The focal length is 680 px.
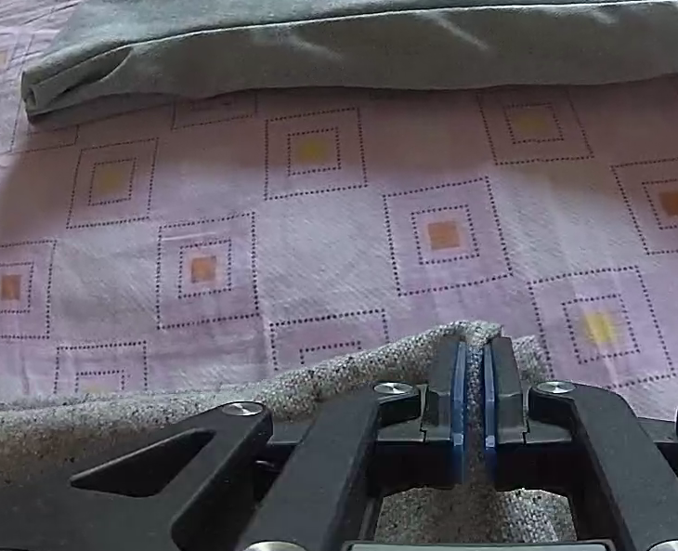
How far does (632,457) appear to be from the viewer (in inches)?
2.90

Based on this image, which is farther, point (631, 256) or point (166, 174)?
point (166, 174)

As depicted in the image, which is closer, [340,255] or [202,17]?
[340,255]

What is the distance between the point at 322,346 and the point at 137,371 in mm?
63

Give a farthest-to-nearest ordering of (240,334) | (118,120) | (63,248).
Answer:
1. (118,120)
2. (63,248)
3. (240,334)

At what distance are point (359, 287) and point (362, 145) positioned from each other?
0.186ft

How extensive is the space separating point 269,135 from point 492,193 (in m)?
0.09

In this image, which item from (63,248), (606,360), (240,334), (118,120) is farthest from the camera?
(118,120)

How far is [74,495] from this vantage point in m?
0.07

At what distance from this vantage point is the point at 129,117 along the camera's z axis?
10.68 inches

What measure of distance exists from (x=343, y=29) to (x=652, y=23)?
11.2cm

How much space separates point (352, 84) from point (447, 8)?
0.145 ft

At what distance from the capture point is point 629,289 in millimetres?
199

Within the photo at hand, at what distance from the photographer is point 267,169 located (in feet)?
0.81

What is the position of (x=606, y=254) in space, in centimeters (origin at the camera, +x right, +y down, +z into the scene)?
(8.4, -0.6, 20.6)

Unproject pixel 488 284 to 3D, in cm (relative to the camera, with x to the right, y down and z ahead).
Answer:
(4.6, 0.3, 20.9)

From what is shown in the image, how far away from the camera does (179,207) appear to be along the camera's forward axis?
245 millimetres

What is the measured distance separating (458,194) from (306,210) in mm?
51

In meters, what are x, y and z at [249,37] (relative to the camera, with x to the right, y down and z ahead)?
(-0.036, -0.087, 0.247)

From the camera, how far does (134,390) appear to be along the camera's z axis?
21.6 cm

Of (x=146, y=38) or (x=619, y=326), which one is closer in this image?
(x=619, y=326)

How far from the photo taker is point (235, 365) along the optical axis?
21.3 cm

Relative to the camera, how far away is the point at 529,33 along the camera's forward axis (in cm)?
22.4
